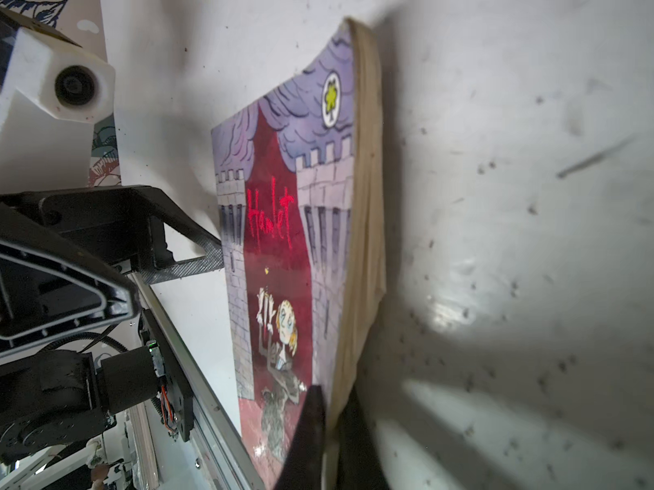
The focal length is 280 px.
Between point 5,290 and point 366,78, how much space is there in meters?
0.171

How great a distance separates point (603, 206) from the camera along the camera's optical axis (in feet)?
0.158

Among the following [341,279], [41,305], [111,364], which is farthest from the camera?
[111,364]

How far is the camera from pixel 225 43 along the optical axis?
140 millimetres

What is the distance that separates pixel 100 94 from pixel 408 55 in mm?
179

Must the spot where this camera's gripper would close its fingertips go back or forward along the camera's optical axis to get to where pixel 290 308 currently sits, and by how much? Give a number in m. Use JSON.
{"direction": "forward", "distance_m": 0.023}

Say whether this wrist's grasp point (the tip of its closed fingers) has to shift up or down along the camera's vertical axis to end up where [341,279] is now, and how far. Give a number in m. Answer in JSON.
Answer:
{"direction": "up", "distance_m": 0.040}

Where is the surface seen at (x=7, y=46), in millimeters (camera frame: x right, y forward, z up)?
(-147, 128, 86)

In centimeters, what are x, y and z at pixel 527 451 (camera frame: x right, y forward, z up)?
(4.7, 6.5, -4.5)

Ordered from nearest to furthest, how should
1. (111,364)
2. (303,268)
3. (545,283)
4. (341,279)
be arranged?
(545,283) → (341,279) → (303,268) → (111,364)

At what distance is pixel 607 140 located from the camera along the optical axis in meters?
0.046

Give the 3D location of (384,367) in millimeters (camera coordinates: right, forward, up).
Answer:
(20, 94, -39)

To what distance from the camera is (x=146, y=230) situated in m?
0.192

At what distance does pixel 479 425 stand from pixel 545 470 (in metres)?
0.014

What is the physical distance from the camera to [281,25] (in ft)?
0.351

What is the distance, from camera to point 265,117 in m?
0.110

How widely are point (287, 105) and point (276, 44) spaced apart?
3.5 centimetres

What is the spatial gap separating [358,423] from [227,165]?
0.130 m

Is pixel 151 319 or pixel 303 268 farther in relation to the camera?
pixel 151 319

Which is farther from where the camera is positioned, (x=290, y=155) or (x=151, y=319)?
(x=151, y=319)

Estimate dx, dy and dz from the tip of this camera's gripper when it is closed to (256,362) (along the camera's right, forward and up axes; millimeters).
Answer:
(-40, 62, -13)

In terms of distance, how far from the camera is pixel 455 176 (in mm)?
64

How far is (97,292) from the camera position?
0.415 feet

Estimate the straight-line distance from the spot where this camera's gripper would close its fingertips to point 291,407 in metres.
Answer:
0.042

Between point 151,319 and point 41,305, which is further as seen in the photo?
point 151,319

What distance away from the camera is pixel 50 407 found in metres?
0.268

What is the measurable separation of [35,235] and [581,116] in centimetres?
18.5
